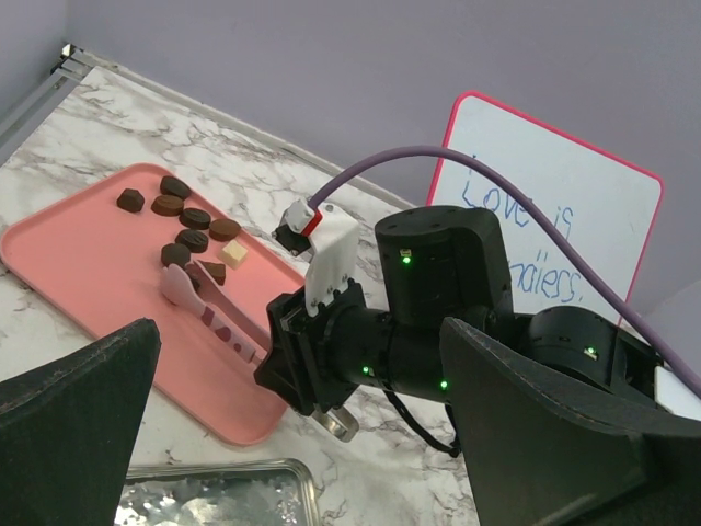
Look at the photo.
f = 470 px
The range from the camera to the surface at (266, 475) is 410 mm.
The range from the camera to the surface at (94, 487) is 102 mm.
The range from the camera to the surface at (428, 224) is 280 mm.
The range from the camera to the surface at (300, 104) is 725 mm.
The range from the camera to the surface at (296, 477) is 423 mm.
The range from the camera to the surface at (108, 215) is 491 mm.
